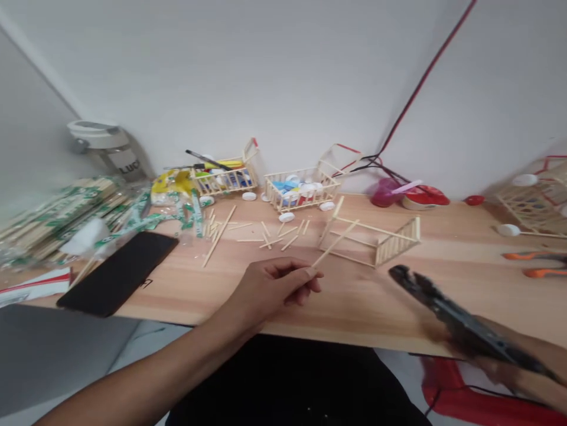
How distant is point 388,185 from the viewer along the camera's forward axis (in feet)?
1.474

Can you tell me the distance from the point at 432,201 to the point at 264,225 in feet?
1.345

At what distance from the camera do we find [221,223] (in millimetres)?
380

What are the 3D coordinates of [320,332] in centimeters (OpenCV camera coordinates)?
(4.6, 19.9, 23.8)

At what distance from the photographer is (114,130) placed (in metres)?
0.337

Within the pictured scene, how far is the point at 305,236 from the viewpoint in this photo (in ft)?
1.205

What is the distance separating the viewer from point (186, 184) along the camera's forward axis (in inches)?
16.53

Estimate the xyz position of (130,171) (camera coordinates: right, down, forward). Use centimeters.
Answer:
(-34.8, -12.4, 40.4)

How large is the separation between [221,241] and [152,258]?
0.121 meters

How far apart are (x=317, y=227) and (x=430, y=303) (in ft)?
0.723

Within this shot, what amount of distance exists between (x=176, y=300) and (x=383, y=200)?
0.467 meters

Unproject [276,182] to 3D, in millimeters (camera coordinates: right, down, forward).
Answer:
(-15, -86, 400)

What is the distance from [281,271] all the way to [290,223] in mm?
173

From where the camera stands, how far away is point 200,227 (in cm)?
36.1

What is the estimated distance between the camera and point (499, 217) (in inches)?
17.42

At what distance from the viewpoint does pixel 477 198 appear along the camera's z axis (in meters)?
0.479

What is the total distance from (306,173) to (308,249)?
0.226m

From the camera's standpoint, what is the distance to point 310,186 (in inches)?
15.38
